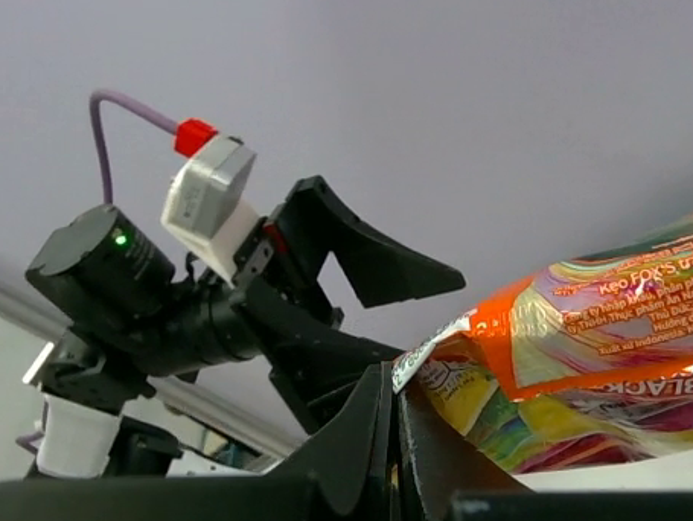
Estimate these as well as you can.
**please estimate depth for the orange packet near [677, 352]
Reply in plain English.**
The depth of the orange packet near [677, 352] is 10.0 cm.

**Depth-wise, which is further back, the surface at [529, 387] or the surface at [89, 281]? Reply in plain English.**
Comparing the surface at [529, 387] with the surface at [89, 281], the object at greater depth is the surface at [89, 281].

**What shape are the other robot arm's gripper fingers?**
They are angular and taper towards their tips.

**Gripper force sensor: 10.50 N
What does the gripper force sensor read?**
The gripper force sensor reads 10.50 N.

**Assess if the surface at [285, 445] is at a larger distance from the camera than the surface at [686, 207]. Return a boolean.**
True

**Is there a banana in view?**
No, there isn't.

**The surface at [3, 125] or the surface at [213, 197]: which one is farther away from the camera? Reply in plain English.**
For the surface at [3, 125] versus the surface at [213, 197], the deeper object is the surface at [3, 125].

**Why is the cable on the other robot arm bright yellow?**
It's not yellow; it's purple.

